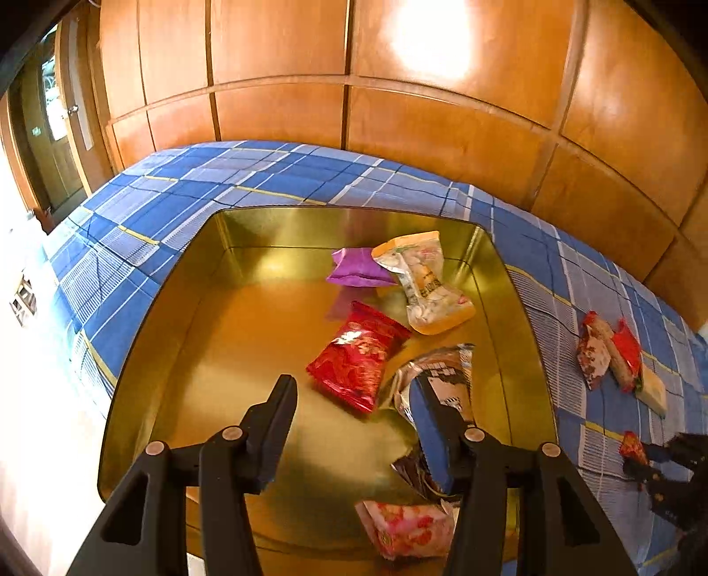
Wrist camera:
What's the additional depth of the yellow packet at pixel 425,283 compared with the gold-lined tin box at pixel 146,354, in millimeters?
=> 55 millimetres
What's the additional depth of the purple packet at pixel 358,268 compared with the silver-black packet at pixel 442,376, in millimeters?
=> 55 millimetres
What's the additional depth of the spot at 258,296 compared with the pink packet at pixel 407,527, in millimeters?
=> 131 millimetres
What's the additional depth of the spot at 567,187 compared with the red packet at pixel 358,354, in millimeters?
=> 161 millimetres
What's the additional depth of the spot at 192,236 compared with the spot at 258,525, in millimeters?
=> 169 millimetres
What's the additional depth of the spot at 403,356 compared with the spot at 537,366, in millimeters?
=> 57 millimetres
